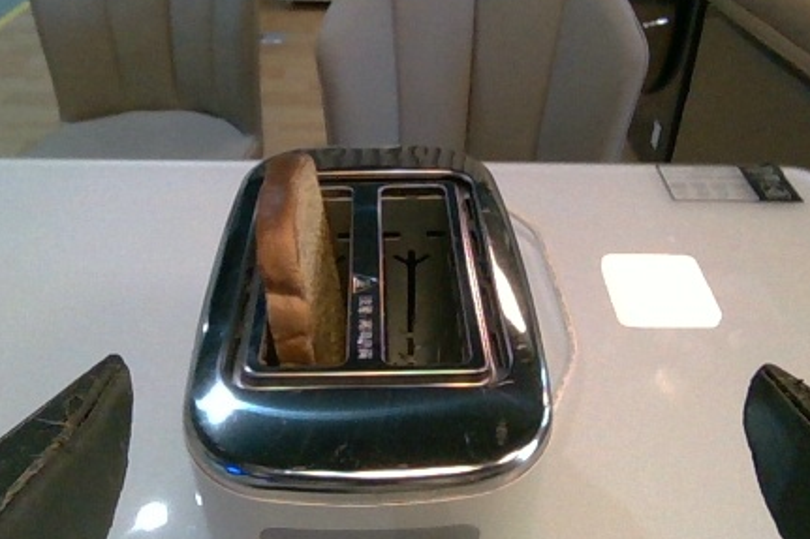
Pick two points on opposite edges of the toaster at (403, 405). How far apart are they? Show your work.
Real size ≈ 14.6 cm
Edge pixels: (185, 405), (549, 405)
Apparent size = 549 − 185 = 364 px
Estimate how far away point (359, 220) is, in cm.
41.2
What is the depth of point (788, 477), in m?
0.091
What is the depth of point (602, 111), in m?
1.134
